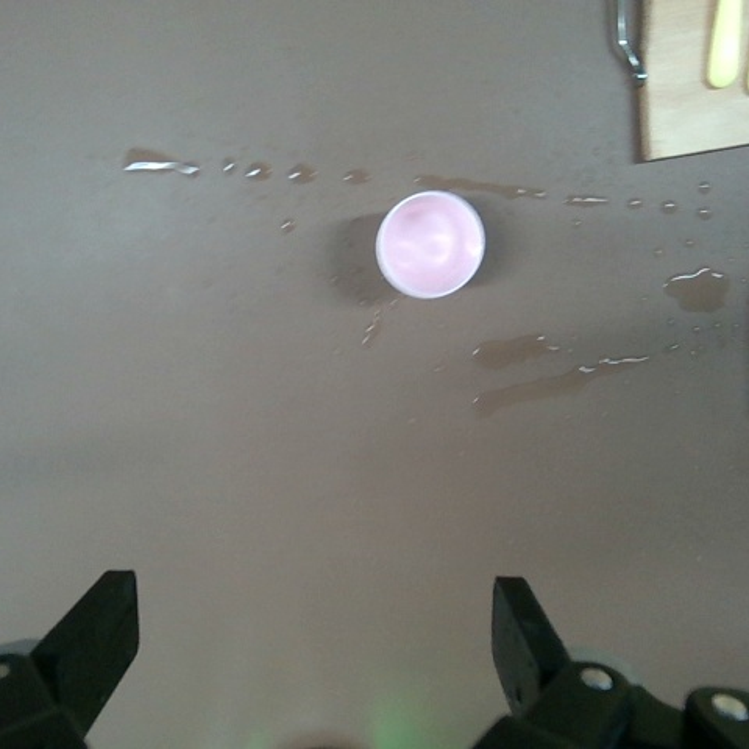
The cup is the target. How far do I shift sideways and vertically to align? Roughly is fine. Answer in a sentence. You point straight at the cup after moving 7 centimetres right and 14 centimetres up.
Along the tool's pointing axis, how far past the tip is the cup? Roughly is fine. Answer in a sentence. The axial distance from the jaws to the cup is 34 centimetres.
